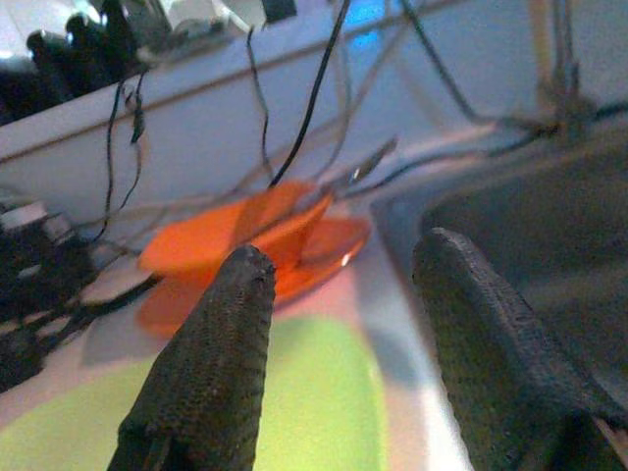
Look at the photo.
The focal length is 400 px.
What's the straight distance from the spot at (624, 253) over to the spot at (368, 21)? Give it in millimeters. Reply in plain English. Answer: The estimated distance from the spot at (368, 21) to the spot at (624, 253) is 413 mm.
What's the distance from my viewpoint to the spot at (38, 308)? Give it in millimeters. Reply in plain English. Answer: The depth of the spot at (38, 308) is 482 mm.
Quick one: depth of the spot at (368, 21)? Give it in millimeters. Reply in plain English. Answer: The spot at (368, 21) lies at roughly 457 mm from the camera.
Taking 1000 mm as the threshold, is the spot at (569, 168) beyond it from the camera? True or false? Answer: false
Estimate depth: the spot at (13, 392). Give it in millimeters. Reply in plain English. Answer: From the viewpoint of this photo, the spot at (13, 392) is 337 mm away.
What's the camera depth reading for the spot at (624, 253)? Give it in millimeters. Reply in plain English. Answer: The camera is separated from the spot at (624, 253) by 468 mm.
Which of these two is further from the camera: the spot at (297, 235), the spot at (347, 144)? Reply in plain English. Answer: Of the spot at (297, 235) and the spot at (347, 144), the more distant from the viewpoint is the spot at (347, 144).
